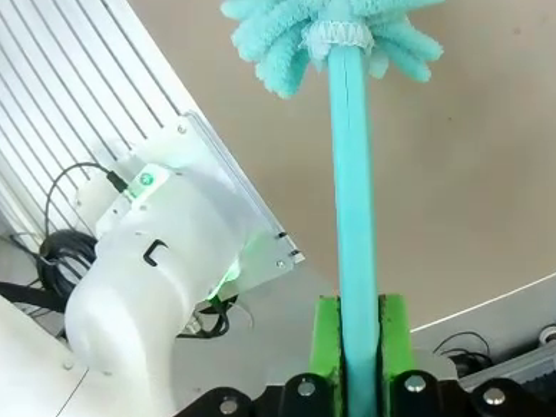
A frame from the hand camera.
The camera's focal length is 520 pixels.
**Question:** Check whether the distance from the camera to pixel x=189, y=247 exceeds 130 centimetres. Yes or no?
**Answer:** No

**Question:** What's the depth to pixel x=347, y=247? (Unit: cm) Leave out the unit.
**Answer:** 12.4

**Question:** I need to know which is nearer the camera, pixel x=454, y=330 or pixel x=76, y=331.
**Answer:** pixel x=76, y=331

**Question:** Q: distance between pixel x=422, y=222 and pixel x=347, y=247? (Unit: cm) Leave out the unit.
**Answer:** 33.9

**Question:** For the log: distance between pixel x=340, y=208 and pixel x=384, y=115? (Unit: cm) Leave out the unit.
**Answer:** 30.1

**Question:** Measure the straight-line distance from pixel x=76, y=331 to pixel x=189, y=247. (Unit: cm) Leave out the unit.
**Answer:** 15.6

